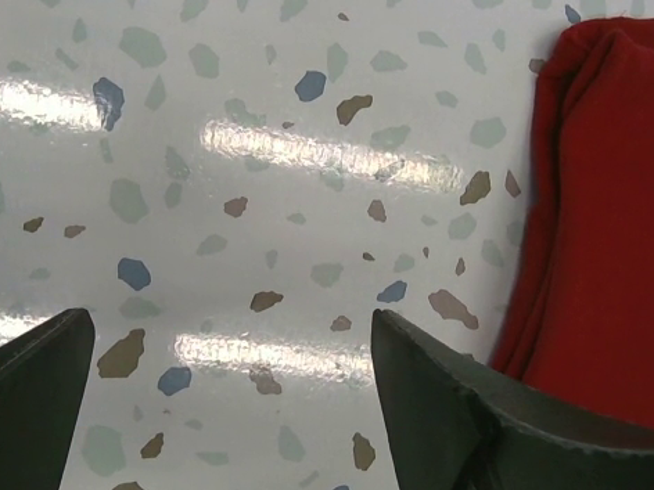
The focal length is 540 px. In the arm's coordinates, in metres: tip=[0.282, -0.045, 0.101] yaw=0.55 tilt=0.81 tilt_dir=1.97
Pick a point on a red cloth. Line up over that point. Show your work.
Red cloth: at (597, 334)
Spot straight below the gripper: (205, 277)
Offset right in the image: about 0.190 m
Offset up in the image: about -0.029 m
Image right, in the arm's axes = (cos(yaw), sin(yaw)) = (cos(0.55), sin(0.55)) = (0.853, 0.523)
Image up, in the arm's axes = (-sin(yaw), cos(yaw)) = (-0.523, 0.853)
Move = offset right * image right + offset up * image up = 0.190 * (0.853, 0.523) + (-0.029) * (-0.523, 0.853) = (0.177, 0.075) m
Goal = tip + move = (0.282, -0.045) + (0.177, 0.075) = (0.459, 0.030) m
Distance to move = sqrt(0.177^2 + 0.075^2) = 0.192 m
Already lined up (within 0.02 m)? 0.192 >= 0.02, so no
